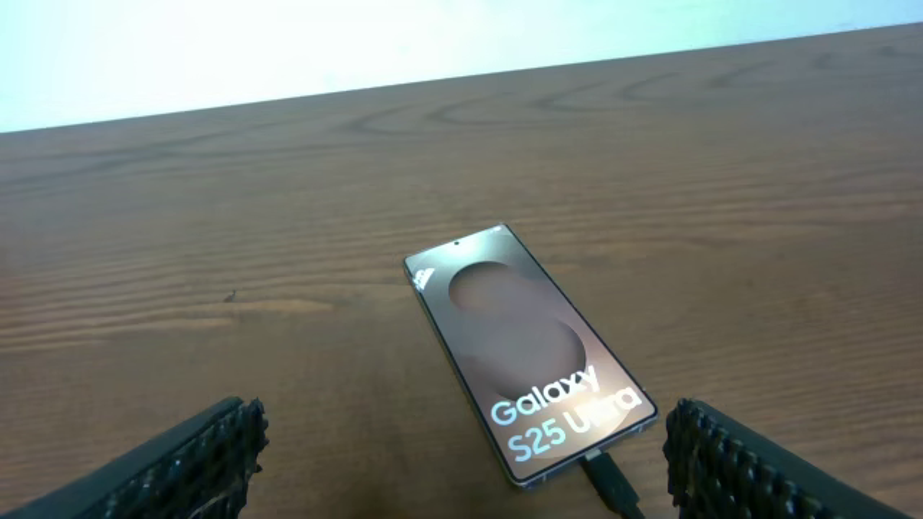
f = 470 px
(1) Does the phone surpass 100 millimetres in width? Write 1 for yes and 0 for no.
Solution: 0
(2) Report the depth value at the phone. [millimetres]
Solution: about 228 millimetres
